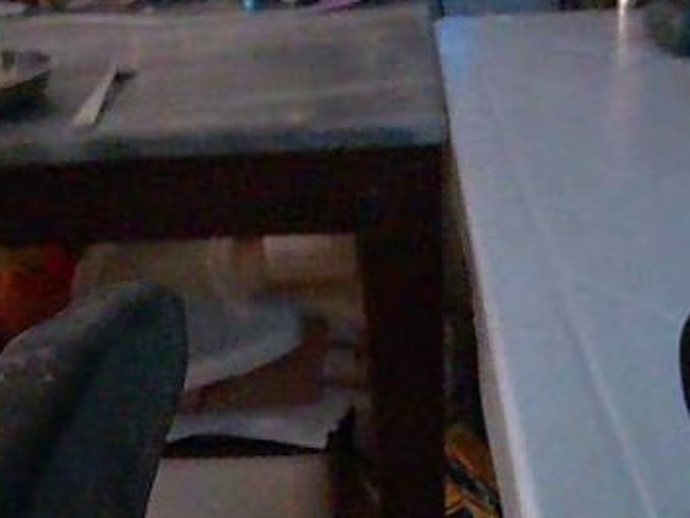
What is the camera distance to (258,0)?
824 mm

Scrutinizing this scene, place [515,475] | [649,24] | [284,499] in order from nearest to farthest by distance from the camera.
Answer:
[515,475] < [649,24] < [284,499]

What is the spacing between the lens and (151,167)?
0.53 metres

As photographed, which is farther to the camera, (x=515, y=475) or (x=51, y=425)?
(x=515, y=475)

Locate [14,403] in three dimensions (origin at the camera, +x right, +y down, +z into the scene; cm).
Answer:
(-2.8, 1.2, 6.8)

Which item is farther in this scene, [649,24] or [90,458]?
[649,24]

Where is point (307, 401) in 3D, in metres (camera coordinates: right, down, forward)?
(-0.042, 0.165, 0.914)

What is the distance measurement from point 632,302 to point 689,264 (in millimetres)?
43

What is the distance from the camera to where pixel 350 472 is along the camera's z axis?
1025 mm

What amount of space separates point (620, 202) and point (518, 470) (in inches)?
7.99

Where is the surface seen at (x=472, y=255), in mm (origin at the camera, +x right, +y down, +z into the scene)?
(62, -2, 382)

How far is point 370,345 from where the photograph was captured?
60.3 cm

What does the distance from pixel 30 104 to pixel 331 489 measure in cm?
56.9

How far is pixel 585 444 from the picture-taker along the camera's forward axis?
0.850 feet

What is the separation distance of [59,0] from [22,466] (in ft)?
3.08

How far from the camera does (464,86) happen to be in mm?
591

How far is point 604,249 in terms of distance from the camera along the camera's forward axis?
0.37 m

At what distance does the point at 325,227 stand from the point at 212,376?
1.352 feet

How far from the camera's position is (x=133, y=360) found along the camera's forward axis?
8.5 centimetres

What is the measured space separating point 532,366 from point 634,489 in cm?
6.8

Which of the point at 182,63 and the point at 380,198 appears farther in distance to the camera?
the point at 182,63

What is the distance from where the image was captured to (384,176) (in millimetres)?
520

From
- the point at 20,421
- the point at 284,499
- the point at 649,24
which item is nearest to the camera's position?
the point at 20,421
